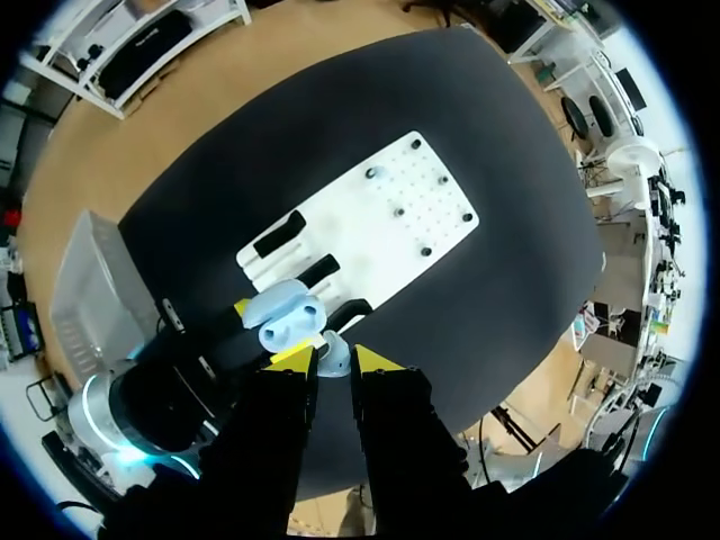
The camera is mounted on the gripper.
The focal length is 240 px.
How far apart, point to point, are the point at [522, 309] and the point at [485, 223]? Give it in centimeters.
16.7

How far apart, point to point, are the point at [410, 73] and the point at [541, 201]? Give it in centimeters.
32.0

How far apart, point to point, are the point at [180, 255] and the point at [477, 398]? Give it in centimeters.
52.8

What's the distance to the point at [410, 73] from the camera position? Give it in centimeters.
29.0

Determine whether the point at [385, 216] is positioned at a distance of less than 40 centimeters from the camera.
yes

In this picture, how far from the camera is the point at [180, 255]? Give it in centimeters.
28.1

